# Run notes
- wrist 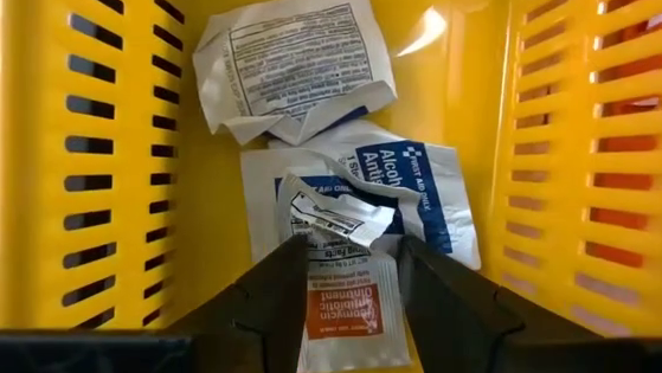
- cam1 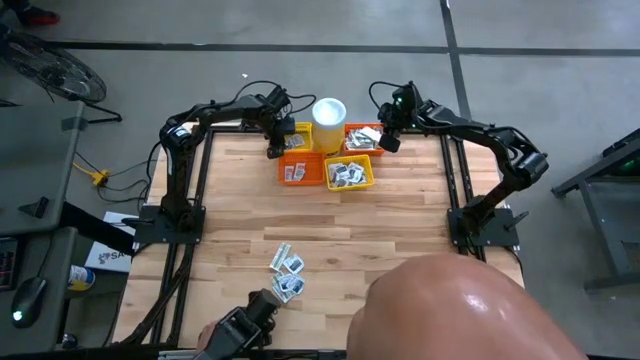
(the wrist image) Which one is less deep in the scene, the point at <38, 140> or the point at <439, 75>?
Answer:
The point at <38, 140>.
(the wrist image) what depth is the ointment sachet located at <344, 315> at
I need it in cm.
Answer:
Approx. 10.0 cm.
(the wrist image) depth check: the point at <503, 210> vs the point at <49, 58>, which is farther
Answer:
The point at <503, 210>.
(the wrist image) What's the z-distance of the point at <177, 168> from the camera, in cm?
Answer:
Approx. 10.2 cm.
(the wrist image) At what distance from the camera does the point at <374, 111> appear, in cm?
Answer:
Approx. 10.7 cm.
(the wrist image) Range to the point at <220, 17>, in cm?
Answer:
Approx. 10.2 cm.
